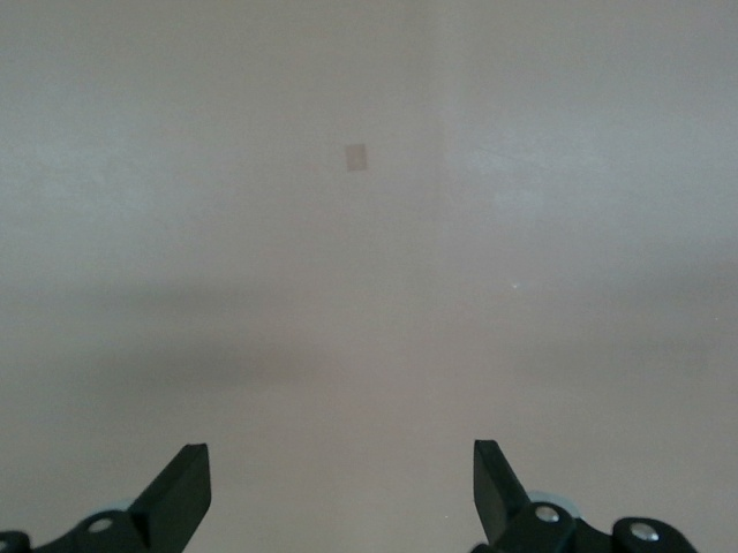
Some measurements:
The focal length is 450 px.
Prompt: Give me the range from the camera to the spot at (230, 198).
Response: 0.517 m

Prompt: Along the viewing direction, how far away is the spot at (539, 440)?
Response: 0.575 m

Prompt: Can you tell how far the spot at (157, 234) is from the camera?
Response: 0.519 m

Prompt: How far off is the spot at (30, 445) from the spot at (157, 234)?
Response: 0.312 m

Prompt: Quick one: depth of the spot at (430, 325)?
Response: 0.547 m

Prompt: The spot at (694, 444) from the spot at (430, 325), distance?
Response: 0.390 m

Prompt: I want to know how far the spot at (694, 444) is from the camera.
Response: 0.584 m

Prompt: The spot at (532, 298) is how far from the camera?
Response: 0.547 m

